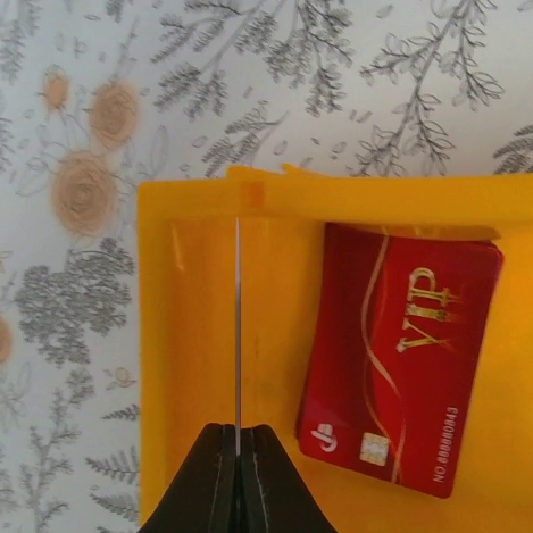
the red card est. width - 2.1 in
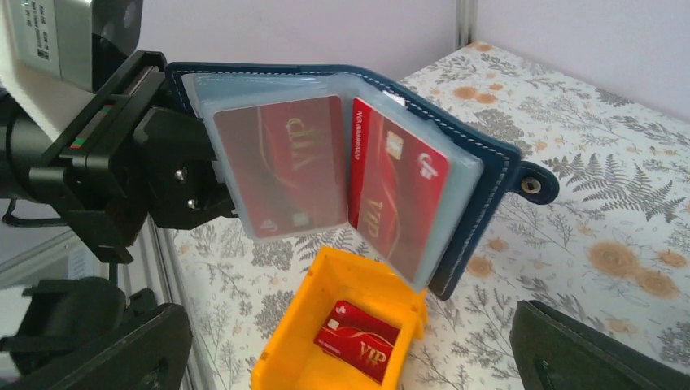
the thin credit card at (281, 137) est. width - 2.1 in
